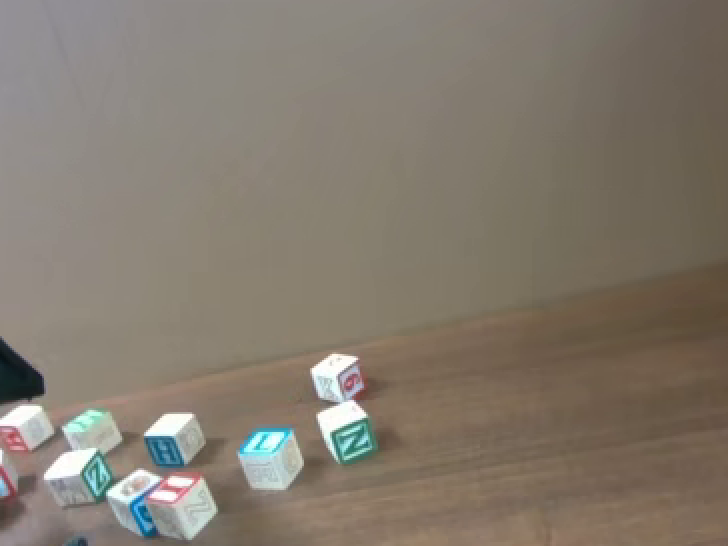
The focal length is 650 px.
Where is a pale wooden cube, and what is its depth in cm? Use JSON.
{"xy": [183, 505], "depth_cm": 41.1}
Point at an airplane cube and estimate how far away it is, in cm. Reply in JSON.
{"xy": [173, 437], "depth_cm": 48.8}
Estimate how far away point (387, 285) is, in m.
0.630
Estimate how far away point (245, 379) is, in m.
0.624
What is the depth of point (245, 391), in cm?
60.1
